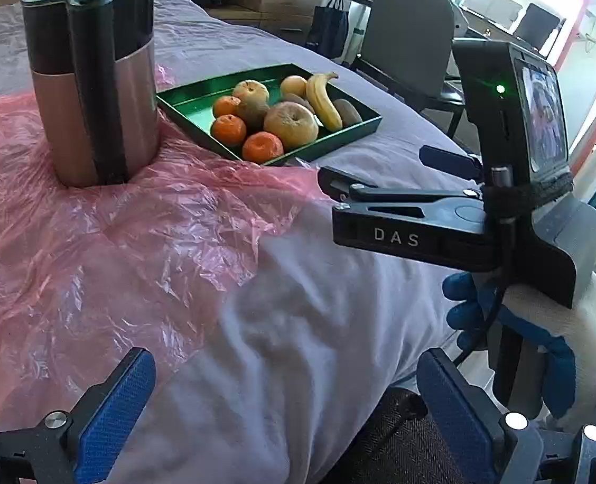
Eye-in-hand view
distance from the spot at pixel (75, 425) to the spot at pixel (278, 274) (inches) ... 8.6
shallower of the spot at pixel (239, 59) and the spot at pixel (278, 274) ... spot at pixel (278, 274)
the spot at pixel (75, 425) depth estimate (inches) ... 2.3
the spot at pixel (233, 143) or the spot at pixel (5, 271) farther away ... spot at pixel (233, 143)
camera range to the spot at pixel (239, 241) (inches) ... 11.1
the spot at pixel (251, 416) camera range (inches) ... 8.1
